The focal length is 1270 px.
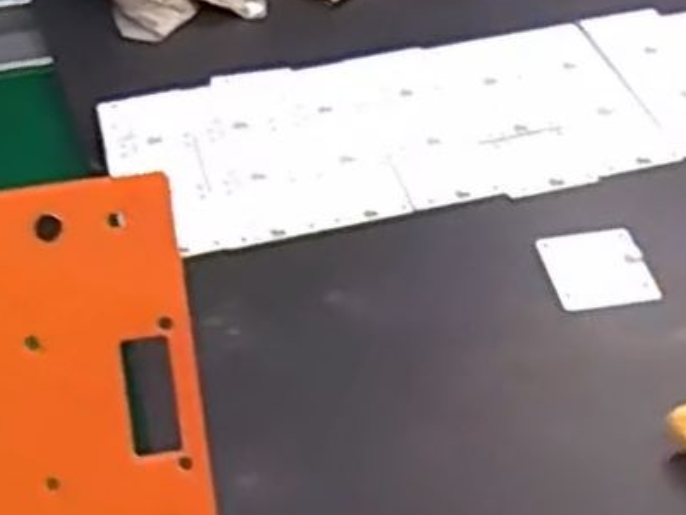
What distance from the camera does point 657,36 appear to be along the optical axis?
728mm

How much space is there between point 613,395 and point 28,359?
0.295 meters

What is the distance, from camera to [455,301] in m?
0.582

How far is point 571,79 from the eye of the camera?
703 mm

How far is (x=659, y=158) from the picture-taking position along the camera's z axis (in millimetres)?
654

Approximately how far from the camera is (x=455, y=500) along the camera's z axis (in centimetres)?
50.7

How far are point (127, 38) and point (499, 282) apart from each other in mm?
307

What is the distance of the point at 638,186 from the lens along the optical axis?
2.099ft

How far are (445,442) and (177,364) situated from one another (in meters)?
0.223

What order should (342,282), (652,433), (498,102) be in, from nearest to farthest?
(652,433) < (342,282) < (498,102)

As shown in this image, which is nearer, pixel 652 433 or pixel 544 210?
pixel 652 433

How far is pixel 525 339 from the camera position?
566 mm

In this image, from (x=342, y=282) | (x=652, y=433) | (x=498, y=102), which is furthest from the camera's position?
(x=498, y=102)

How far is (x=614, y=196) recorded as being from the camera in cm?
63.4

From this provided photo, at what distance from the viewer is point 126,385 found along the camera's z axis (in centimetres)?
32.5

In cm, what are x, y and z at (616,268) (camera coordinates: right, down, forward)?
(12.5, 0.4, 59.5)

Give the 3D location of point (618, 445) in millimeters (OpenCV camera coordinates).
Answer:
(109, 74, 524)

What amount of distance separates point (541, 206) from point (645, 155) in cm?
6.9

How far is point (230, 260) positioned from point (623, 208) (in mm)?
192

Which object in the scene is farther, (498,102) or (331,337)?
(498,102)

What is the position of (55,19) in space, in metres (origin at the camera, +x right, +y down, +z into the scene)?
(-0.184, -0.152, 0.796)

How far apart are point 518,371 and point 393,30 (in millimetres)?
287

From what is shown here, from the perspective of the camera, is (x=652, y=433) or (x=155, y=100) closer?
(x=652, y=433)
